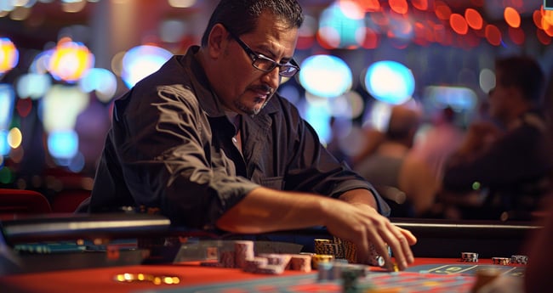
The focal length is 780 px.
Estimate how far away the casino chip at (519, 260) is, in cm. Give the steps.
Edge pixels: (510, 258), (527, 260)
True span ≈ 5.7 cm
Span in the image = sqrt((527 - 510)^2 + (260 - 258)^2) = 17 px
Depth = focal length * true span / span in the image = 780 * 5.7 / 17 = 261.5 cm
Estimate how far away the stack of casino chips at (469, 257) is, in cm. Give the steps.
Edge pixels: (460, 257), (478, 257)
True span ≈ 5.8 cm
Span in the image = 478 - 460 = 18 px
Depth = focal length * true span / span in the image = 780 * 5.8 / 18 = 251.3 cm
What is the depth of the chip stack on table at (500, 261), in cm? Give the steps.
Edge pixels: (492, 260), (510, 261)
True span ≈ 5.7 cm
Span in the image = sqrt((510 - 492)^2 + (261 - 260)^2) = 18 px
Depth = focal length * true span / span in the image = 780 * 5.7 / 18 = 247.0 cm
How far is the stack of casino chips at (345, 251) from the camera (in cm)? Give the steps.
Edge pixels: (314, 242), (384, 262)
True span ≈ 22.5 cm
Span in the image = sqrt((384 - 314)^2 + (262 - 242)^2) = 73 px
Depth = focal length * true span / span in the image = 780 * 22.5 / 73 = 240.4 cm
